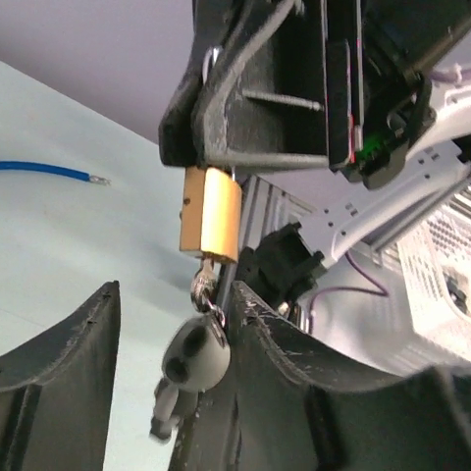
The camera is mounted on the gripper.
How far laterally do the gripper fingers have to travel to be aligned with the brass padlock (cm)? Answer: right 1.1
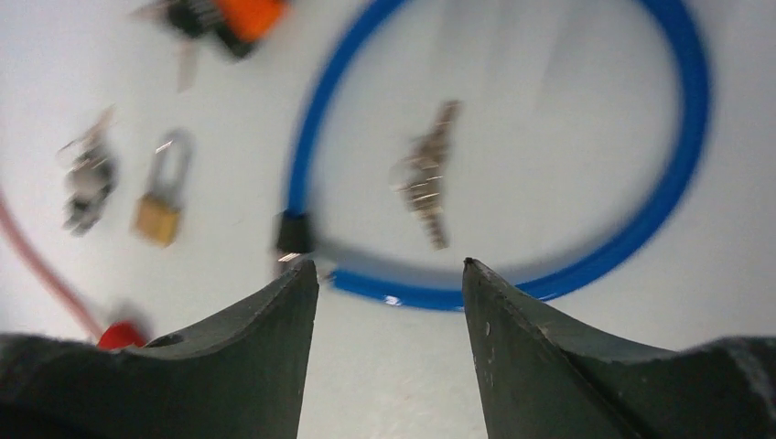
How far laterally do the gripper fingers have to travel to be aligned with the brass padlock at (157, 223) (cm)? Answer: left 15.9
